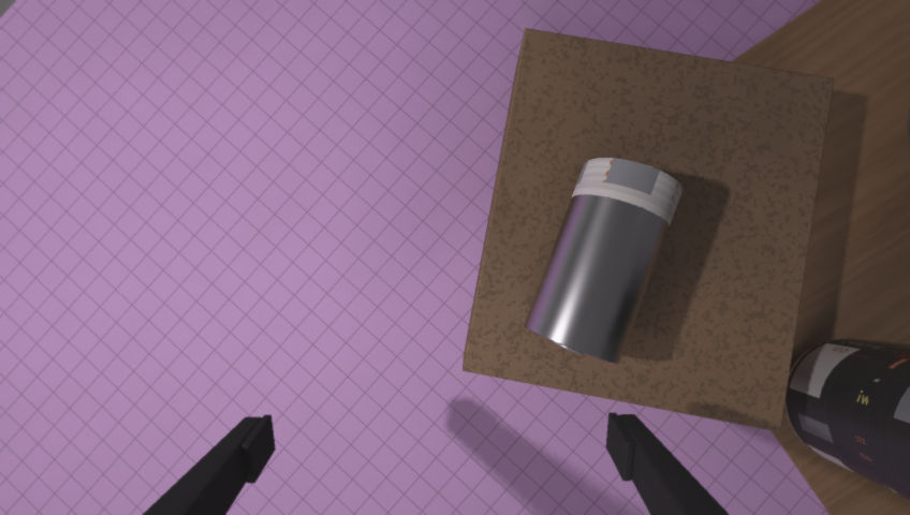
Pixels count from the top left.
### Compared with the jaws, is the box at column 713, row 244 on the left or the right?
right

### What lateral offset do the fingertips have to make up to be aligned with the battery at column 604, row 256 in cm? Number only. Count right as positive.
+5.0

### By how much should the gripper move forward to bring its tips level with the battery at column 604, row 256 in cm? Number only.
1.8

